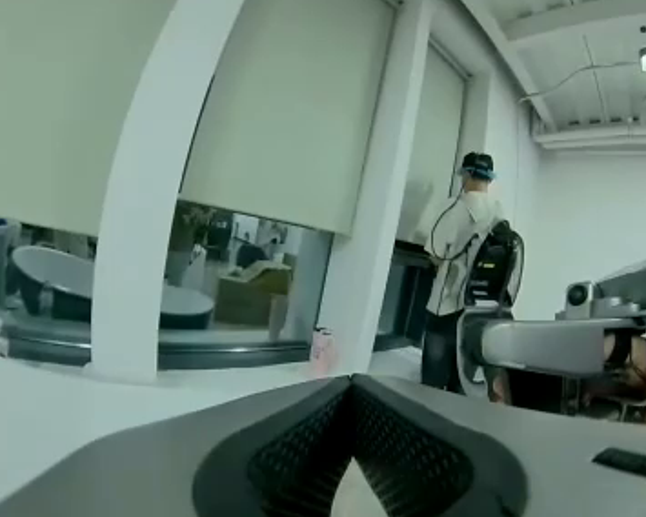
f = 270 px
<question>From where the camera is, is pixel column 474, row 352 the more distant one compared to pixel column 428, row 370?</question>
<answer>no</answer>
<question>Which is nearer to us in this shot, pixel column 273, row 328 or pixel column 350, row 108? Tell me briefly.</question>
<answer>Pixel column 350, row 108, by the look of it.</answer>
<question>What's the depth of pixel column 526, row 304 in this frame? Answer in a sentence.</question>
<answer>It's about 7.9 ft away.</answer>
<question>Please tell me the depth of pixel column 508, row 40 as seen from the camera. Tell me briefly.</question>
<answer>Estimated at 4.2 ft.</answer>
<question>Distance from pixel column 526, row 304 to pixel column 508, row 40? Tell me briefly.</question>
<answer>Looks like 8.1 ft.</answer>
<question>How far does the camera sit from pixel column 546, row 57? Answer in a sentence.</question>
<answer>That's 4.6 ft.</answer>
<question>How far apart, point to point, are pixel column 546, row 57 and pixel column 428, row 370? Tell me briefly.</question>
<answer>Close to 8.1 ft.</answer>
